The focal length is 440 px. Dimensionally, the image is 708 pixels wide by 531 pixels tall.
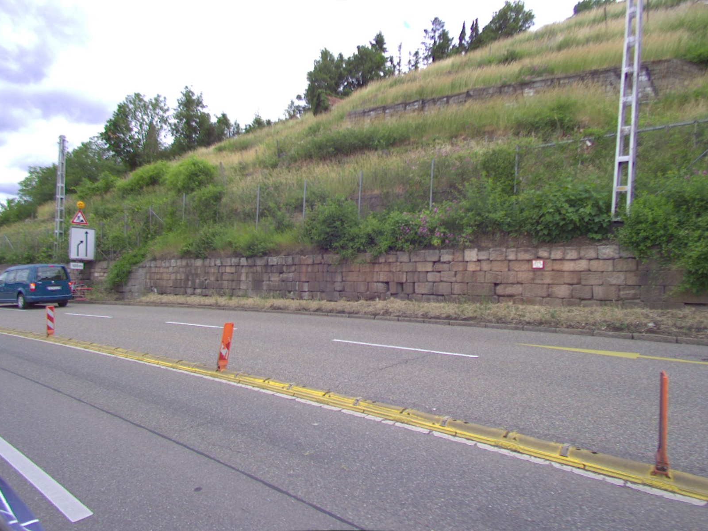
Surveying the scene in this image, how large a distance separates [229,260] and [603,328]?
1246 centimetres

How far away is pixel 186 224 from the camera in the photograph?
66.1 ft

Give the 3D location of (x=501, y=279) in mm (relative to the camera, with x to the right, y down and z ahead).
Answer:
(3556, 324, 10775)

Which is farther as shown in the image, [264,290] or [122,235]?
[122,235]

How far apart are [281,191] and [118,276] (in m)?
8.89

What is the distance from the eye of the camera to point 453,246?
1156cm

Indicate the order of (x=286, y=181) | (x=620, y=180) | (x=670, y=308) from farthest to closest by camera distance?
(x=286, y=181)
(x=620, y=180)
(x=670, y=308)

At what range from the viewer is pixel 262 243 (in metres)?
15.7

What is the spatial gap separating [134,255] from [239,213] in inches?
231

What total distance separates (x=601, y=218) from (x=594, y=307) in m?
1.94

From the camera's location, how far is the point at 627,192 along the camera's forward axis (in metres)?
10.0

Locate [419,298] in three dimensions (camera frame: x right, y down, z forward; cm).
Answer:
(178, 85, 1204)

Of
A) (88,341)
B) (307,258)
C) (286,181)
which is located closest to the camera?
(88,341)

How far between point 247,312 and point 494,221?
8.56 meters

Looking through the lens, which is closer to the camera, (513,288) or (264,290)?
(513,288)

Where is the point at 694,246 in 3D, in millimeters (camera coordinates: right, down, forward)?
(6387, -355, 8424)

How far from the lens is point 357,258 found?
519 inches

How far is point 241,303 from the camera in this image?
16.0m

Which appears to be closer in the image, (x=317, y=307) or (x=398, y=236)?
(x=398, y=236)

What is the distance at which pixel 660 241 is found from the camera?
28.9ft

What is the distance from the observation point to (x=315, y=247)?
14.3 metres

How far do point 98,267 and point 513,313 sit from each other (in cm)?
2079

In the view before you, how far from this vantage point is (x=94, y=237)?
2234 centimetres
